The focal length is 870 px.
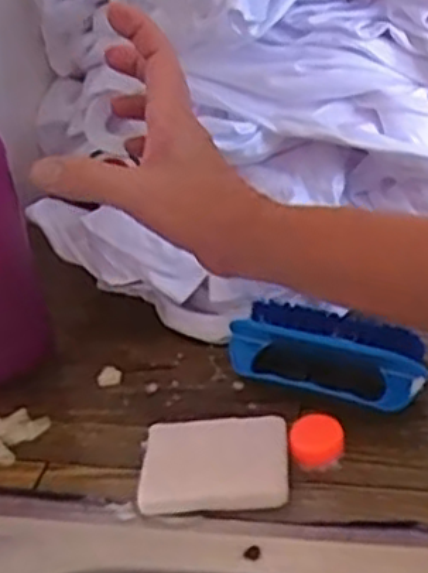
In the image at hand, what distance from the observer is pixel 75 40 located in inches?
28.87

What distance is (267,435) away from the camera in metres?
0.51

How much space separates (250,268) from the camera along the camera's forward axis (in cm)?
44.7

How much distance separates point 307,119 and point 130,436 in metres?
0.22

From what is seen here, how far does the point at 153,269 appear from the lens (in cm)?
59.1

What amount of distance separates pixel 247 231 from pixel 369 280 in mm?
67

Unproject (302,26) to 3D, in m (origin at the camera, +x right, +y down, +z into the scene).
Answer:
(0.057, -0.168, 0.547)

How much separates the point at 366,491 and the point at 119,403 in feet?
0.55

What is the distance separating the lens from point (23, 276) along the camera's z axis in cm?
61.4

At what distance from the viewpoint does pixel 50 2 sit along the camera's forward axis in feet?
2.33

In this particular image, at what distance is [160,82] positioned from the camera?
1.512ft

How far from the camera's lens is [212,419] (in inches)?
20.77

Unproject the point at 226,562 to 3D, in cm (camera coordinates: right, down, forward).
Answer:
(0.8, 14.0, 46.5)

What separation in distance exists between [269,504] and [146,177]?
7.47 inches

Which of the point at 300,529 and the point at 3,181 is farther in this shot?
the point at 3,181

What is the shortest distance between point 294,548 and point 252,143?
0.790ft

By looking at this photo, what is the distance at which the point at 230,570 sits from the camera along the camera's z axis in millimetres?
464

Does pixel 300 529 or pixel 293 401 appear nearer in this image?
pixel 300 529

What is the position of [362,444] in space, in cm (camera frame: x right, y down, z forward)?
(8.6, 9.1, 51.0)

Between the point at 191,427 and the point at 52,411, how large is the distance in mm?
98
